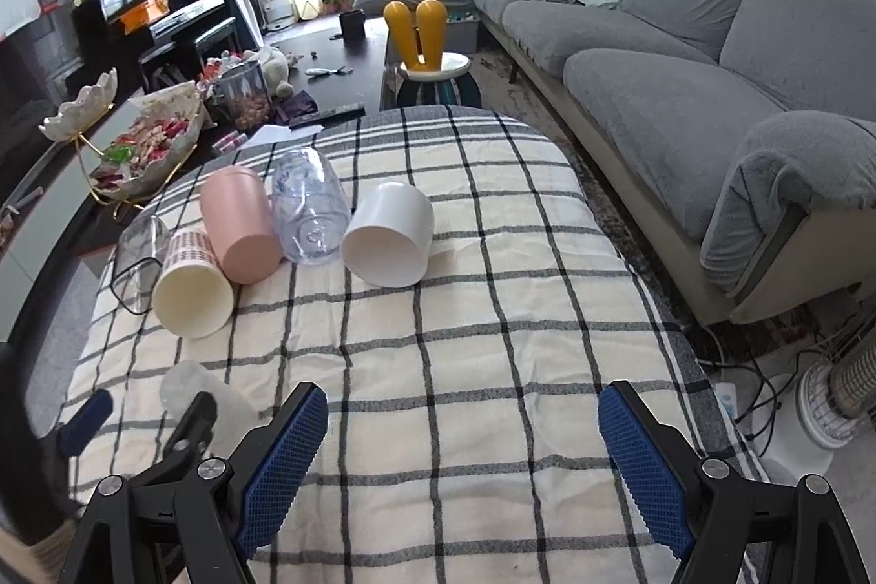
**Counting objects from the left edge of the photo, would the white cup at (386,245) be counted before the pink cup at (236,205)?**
No

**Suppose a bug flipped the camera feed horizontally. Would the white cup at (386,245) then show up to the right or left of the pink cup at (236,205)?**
Left

